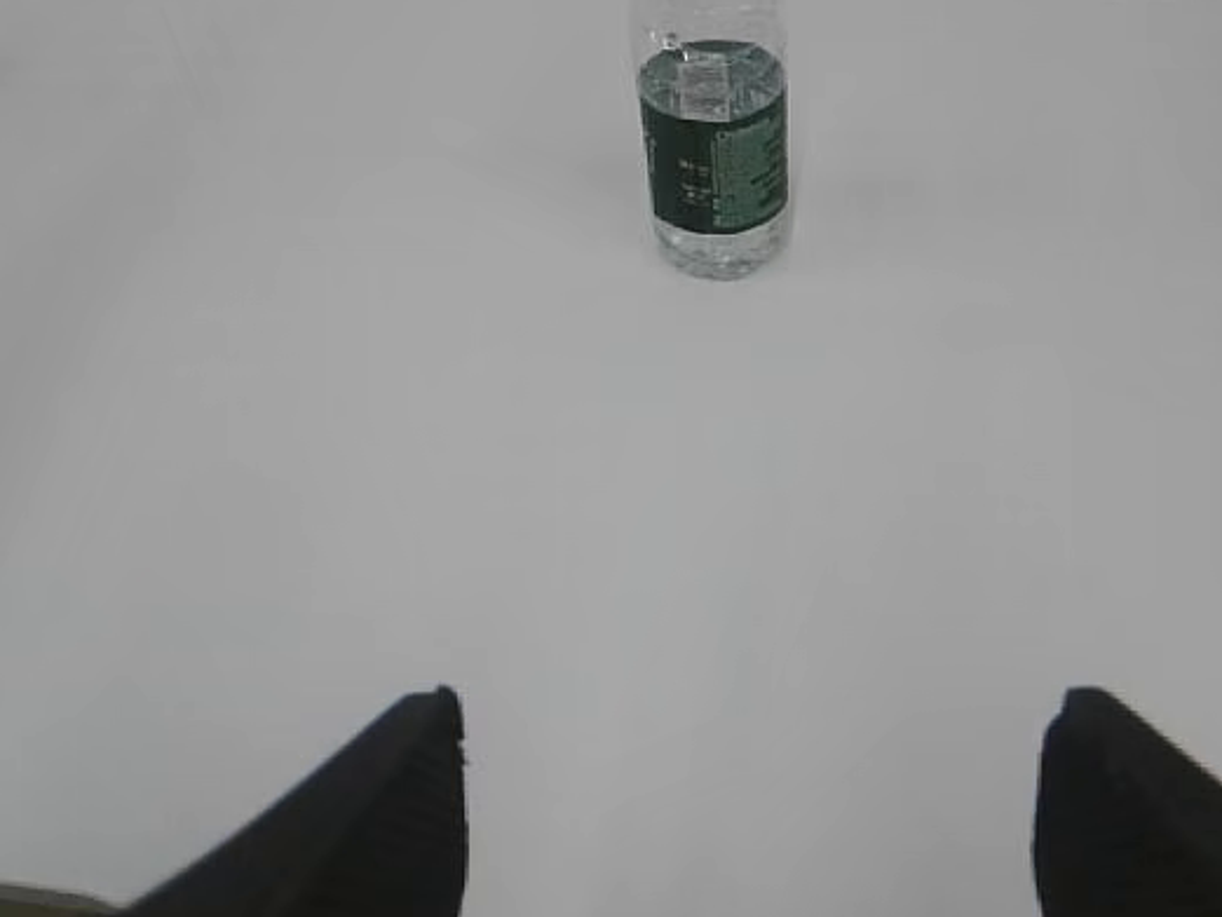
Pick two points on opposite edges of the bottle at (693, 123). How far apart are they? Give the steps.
True size ≈ 6.0 cm
Edge pixels: (641, 127), (788, 117)
Apparent size = √((788 - 641)² + (127 - 117)²) = 147 px
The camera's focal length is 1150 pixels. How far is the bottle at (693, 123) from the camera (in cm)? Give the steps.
Depth = focal length · true size / apparent size = 1150 · 6.0 / 147 = 46.9 cm
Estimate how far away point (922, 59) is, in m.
0.603
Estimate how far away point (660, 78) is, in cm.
44.7
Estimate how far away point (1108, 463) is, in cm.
43.5
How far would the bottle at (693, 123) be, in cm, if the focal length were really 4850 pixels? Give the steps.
Depth = focal length · true size / apparent size = 4850 · 6.0 / 147 = 198.0 cm
